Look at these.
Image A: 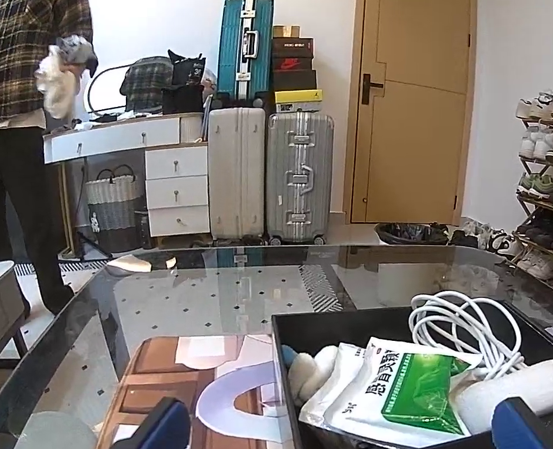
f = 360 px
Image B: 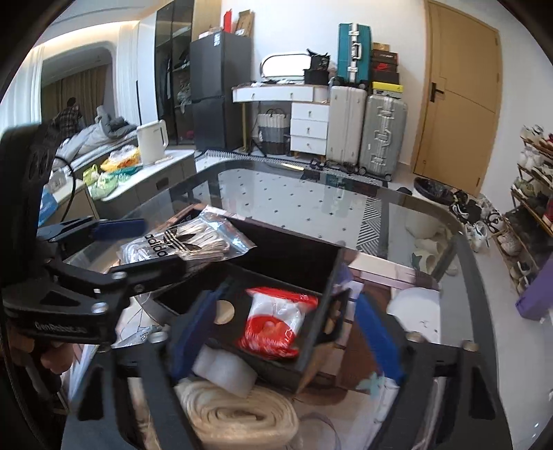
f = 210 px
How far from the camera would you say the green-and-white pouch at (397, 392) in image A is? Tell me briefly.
It's 0.15 m away.
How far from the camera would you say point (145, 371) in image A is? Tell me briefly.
It's roughly 0.27 m from the lens.
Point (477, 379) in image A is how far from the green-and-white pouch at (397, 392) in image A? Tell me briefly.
It comes to 0.06 m.
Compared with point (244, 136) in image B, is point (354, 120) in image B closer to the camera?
yes
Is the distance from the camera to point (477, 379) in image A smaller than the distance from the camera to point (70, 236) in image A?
yes
